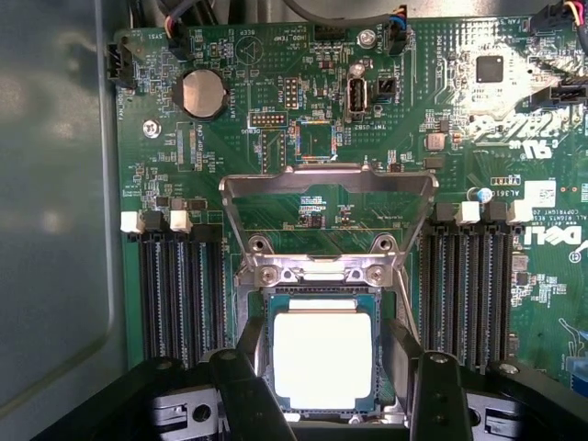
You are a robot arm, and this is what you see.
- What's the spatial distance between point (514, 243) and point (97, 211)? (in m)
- 0.179 meters.
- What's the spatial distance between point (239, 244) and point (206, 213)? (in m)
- 0.025 meters.
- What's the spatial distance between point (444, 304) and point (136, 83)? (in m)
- 0.166 meters.
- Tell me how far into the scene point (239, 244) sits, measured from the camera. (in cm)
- 14.9 centimeters.
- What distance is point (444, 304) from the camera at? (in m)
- 0.156 meters.
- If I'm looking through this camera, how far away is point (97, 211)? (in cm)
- 15.1 centimeters.
